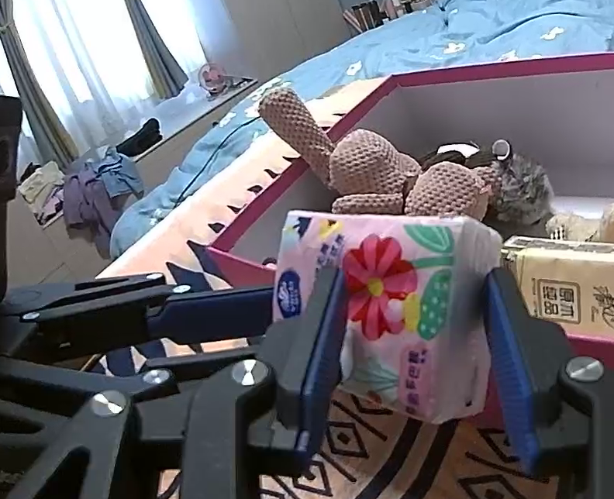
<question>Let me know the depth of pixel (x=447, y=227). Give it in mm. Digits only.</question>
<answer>109</answer>
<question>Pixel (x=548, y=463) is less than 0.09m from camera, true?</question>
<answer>yes</answer>
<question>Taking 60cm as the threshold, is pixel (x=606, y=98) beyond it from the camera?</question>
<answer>no</answer>
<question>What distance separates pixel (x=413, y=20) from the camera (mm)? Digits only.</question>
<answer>1546</answer>
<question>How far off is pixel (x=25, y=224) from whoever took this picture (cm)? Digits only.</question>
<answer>191.3</answer>
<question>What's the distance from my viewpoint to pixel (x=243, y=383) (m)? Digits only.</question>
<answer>0.083</answer>
